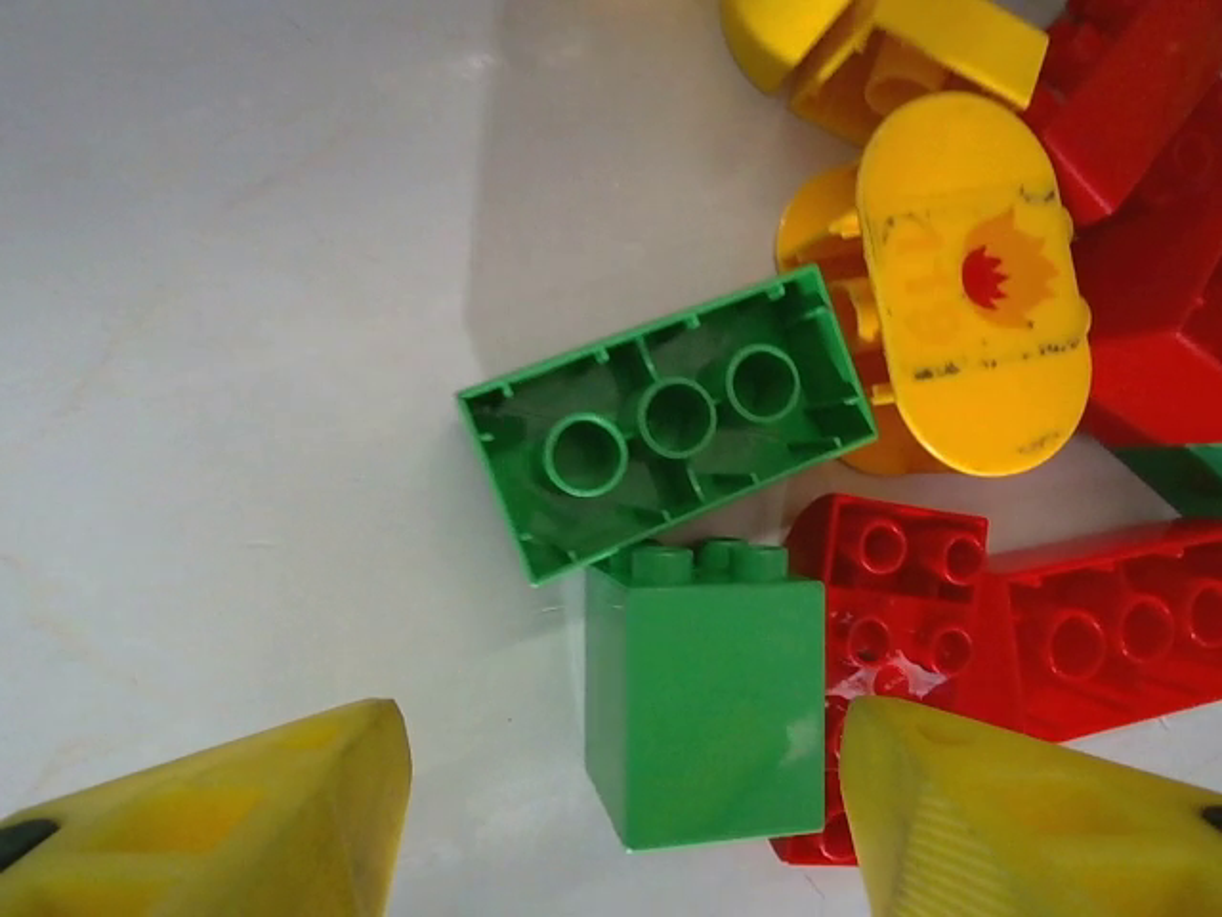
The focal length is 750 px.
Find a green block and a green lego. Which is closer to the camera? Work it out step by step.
Green block: pixel (613, 440), depth ≈ 12.0 cm
Green lego: pixel (1186, 476), depth ≈ 15.7 cm
Comparison: 12.0 < 15.7
Closer to the camera: green block
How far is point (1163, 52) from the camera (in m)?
0.133
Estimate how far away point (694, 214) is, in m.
0.146
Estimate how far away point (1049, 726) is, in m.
0.137
